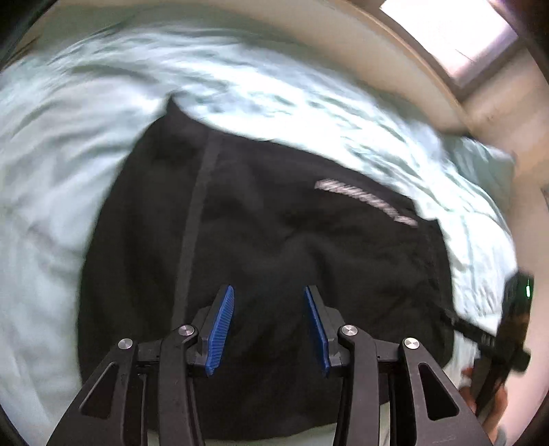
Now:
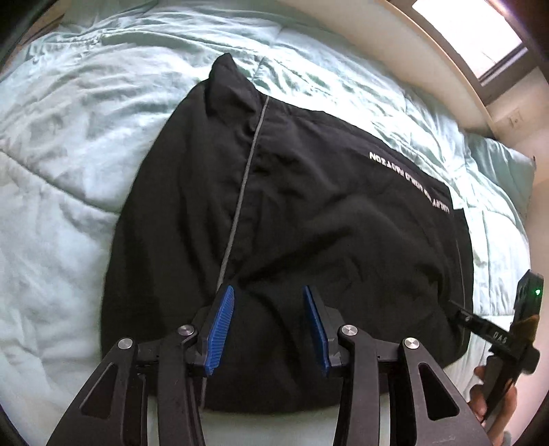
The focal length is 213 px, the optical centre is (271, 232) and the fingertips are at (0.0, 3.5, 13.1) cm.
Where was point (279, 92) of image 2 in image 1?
[237, 117]
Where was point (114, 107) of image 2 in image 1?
[76, 149]
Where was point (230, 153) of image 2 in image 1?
[180, 197]
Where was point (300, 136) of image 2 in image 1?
[248, 171]
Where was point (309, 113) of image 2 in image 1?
[259, 144]
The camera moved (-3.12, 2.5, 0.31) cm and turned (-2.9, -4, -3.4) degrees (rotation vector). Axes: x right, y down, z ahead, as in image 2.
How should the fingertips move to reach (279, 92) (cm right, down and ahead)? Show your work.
Same point in image 1: (237, 117)
Lens distortion: too large to triangulate
Depth ≈ 25.6 cm
Right of the camera ≈ 1.2 cm
Down from the camera ≈ -20.1 cm
From the fingertips = (right, down, depth) − fingertips = (1.2, -20.1, 25.6) − (0.0, 3.5, 13.1) = (1.2, -23.6, 12.5) cm
Would the fingertips close on that exact spot? no
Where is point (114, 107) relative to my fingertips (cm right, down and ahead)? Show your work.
Same point in image 1: (76, 149)
Lens distortion: too large to triangulate
Depth ≈ 16.3 cm
Right of the camera ≈ -18.3 cm
Down from the camera ≈ -14.6 cm
From the fingertips = (right, down, depth) − fingertips = (-18.3, -14.6, 16.3) − (0.0, 3.5, 13.1) = (-18.3, -18.1, 3.2) cm
Would the fingertips close on that exact spot? no
